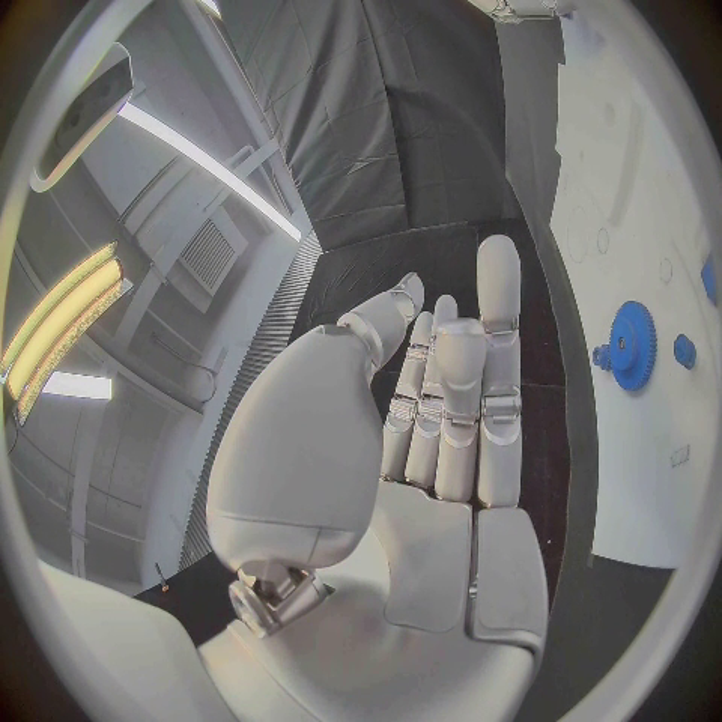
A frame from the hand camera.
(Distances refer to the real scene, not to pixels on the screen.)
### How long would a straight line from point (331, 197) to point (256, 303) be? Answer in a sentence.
Point (331, 197) and point (256, 303) sit about 1.22 metres from each other.

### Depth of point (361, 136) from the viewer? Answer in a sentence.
From where the picture was taken, point (361, 136) is about 0.90 metres away.

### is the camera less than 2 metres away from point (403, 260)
Yep.

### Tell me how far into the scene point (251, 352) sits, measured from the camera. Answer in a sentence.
Along the camera's viewing axis, point (251, 352) is 1.70 metres out.

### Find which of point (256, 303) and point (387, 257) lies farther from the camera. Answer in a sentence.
From the camera's viewpoint, the farther of point (256, 303) and point (387, 257) is point (256, 303).

